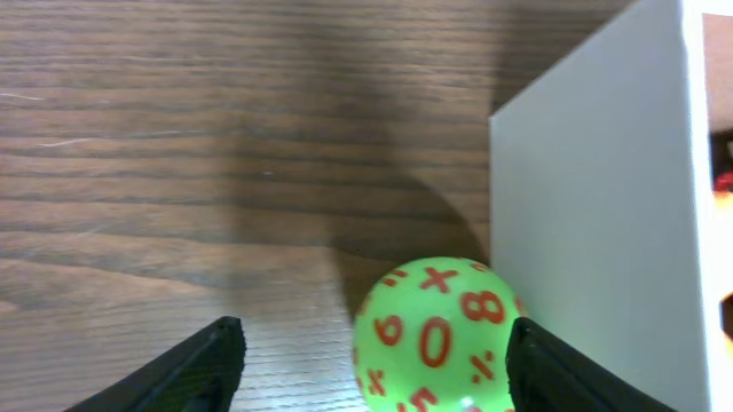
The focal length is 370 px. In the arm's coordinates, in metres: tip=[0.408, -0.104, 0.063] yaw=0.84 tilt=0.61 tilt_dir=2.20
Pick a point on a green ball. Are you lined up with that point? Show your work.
Green ball: pixel (441, 309)
Spot straight below the gripper: (352, 317)
Gap right in the image: about 0.025 m
Gap up in the image: about 0.005 m
Image right, in the arm's axes = (cos(yaw), sin(yaw)) = (cos(0.84), sin(0.84)) = (0.667, 0.745)
Image up, in the arm's axes = (-sin(yaw), cos(yaw)) = (-0.745, 0.667)
Move = gap right * image right + gap up * image up = 0.025 * (0.667, 0.745) + 0.005 * (-0.745, 0.667) = (0.013, 0.022) m
Target = tip + move = (0.408, -0.104) + (0.013, 0.022) = (0.421, -0.082) m
Length of the move = sqrt(0.013^2 + 0.022^2) = 0.026 m
Lined up (within 0.02 m)? 0.026 >= 0.02, so no
